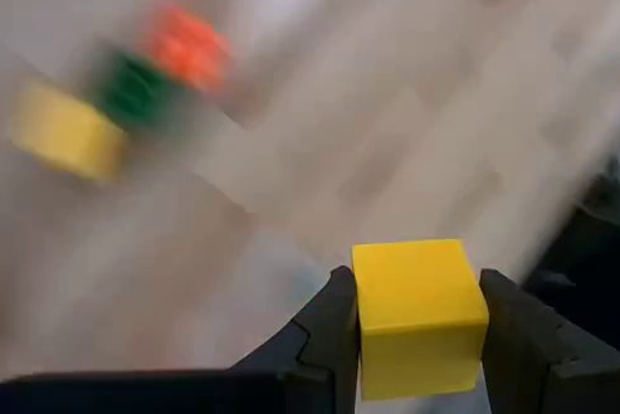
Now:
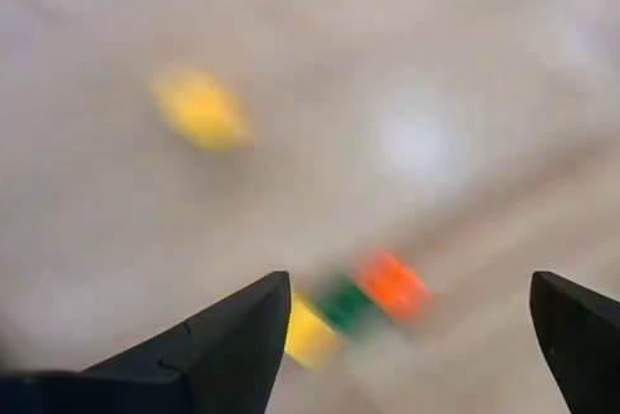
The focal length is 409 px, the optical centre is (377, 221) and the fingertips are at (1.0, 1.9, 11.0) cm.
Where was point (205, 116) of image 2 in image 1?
out of view
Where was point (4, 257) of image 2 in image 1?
out of view
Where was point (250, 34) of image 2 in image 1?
out of view
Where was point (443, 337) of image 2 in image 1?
[269, 106]
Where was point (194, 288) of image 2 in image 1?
out of view
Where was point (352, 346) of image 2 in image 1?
[159, 139]
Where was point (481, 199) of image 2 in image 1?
out of view
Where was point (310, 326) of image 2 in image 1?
[90, 128]
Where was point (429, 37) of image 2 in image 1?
out of view
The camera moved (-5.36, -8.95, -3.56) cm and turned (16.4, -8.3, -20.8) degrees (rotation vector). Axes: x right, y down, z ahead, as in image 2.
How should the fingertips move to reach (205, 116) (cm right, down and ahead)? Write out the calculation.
Same point in image 1: out of view, so can't triangulate
Estimated depth ≈ 25.5 cm
Right of the camera = (x - centre x) × depth / focal length = (205 - 377) × 25.5 / 409 = -10.7 cm
Down from the camera = (y - centre y) × depth / focal length = (116 - 221) × 25.5 / 409 = -6.5 cm
Offset = (right, down, depth) - fingertips = (-10.7, -6.5, 25.5) - (1.0, 1.9, 11.0) = (-11.7, -8.4, 14.5) cm
Is that point where the fingertips would close? no
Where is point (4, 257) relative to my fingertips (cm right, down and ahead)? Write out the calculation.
Same point in image 1: out of view, so can't triangulate
Estimated depth ≈ 23.3 cm
Right of the camera ≈ -21.6 cm
Down from the camera ≈ 2.1 cm
Offset = (right, down, depth) - fingertips = (-21.6, 2.1, 23.3) - (1.0, 1.9, 11.0) = (-22.6, 0.2, 12.3) cm
Is that point where the fingertips would close? no
